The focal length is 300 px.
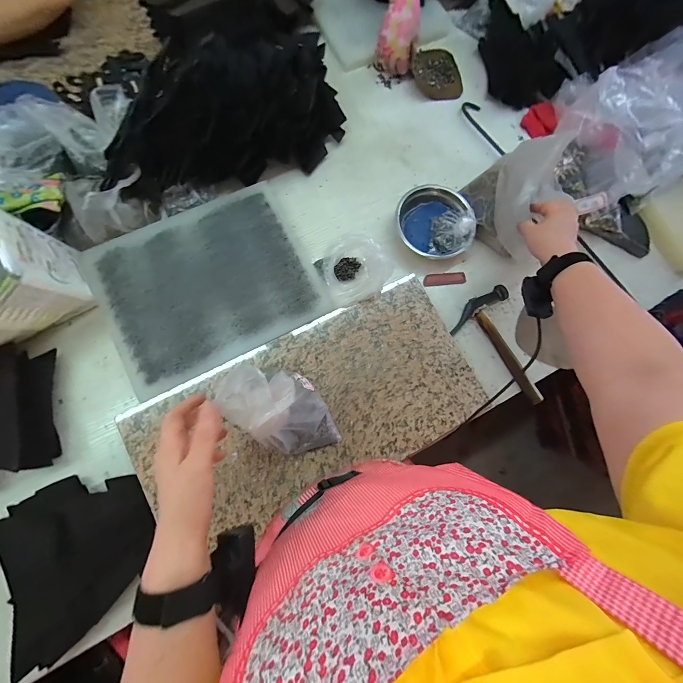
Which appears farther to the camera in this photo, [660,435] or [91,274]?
[91,274]

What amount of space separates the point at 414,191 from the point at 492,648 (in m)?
0.648

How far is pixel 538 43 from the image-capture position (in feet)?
2.293

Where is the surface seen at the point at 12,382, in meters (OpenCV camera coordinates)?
(-0.526, 0.066, 0.476)

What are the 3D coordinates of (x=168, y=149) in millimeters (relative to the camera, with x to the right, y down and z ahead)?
(-293, -324, 502)

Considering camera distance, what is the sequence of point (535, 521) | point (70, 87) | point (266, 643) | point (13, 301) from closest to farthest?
point (266, 643) < point (535, 521) < point (13, 301) < point (70, 87)

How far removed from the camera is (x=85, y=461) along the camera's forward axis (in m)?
0.509

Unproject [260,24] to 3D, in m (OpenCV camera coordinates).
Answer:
(-0.175, -0.682, 0.640)

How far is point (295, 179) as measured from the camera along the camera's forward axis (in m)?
0.640

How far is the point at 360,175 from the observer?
670mm

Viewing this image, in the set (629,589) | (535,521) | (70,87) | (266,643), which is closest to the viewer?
(629,589)

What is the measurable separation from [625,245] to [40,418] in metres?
1.227

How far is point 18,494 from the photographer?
480 mm

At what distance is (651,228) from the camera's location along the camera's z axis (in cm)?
69.5

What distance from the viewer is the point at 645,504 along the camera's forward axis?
0.687 feet

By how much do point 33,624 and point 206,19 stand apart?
102.3cm

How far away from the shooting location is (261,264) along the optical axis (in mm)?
568

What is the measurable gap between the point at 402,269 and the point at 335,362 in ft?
0.855

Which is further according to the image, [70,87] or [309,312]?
[70,87]

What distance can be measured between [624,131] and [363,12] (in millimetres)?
641

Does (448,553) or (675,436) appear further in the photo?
(675,436)

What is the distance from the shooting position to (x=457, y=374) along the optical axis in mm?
565

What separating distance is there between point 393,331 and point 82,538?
0.583 m
